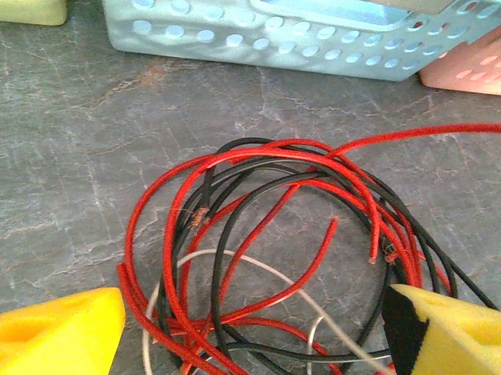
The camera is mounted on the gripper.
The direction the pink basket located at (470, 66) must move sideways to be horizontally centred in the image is left.
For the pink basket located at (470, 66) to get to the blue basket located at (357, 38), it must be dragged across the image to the left.
